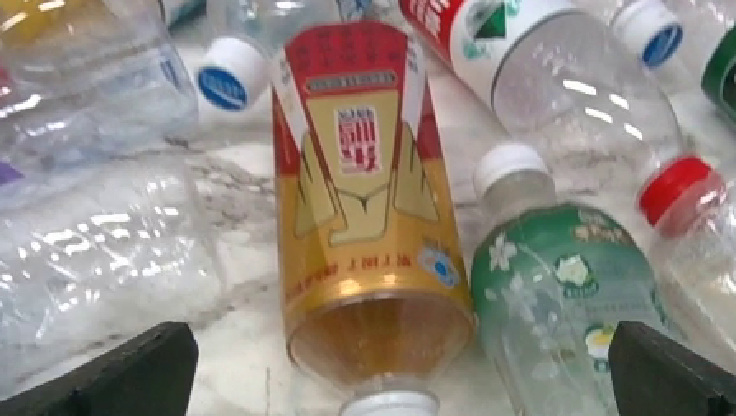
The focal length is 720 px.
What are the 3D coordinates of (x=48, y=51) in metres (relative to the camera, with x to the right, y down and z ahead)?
(-0.159, -0.078, 0.377)

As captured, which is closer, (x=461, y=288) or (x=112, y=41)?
(x=461, y=288)

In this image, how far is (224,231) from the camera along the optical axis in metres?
0.33

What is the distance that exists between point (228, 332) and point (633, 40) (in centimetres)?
23.1

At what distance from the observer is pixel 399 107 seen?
0.899ft

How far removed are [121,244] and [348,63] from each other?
130 mm

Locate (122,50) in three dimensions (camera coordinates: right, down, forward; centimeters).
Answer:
(-11.9, -7.7, 36.5)

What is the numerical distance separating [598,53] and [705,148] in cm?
8.4

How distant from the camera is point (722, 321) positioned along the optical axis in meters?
0.23

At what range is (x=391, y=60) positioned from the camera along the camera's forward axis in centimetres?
29.2

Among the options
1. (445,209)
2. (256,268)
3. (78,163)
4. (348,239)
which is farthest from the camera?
(78,163)

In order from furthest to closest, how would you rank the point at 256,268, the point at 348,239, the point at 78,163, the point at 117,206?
the point at 78,163
the point at 117,206
the point at 256,268
the point at 348,239

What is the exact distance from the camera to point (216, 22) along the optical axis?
1.184 feet

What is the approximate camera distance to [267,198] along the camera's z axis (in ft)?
1.11

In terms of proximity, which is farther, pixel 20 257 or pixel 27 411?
pixel 20 257

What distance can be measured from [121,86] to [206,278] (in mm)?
115

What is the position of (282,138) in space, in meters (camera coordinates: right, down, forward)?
(-0.032, -0.026, 0.282)

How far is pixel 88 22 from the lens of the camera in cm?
39.7

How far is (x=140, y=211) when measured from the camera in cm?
33.5

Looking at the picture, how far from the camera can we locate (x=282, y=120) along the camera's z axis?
0.940 feet

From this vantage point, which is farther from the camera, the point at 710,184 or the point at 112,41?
the point at 112,41

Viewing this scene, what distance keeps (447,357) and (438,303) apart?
0.03m

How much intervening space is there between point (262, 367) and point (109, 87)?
6.63 inches
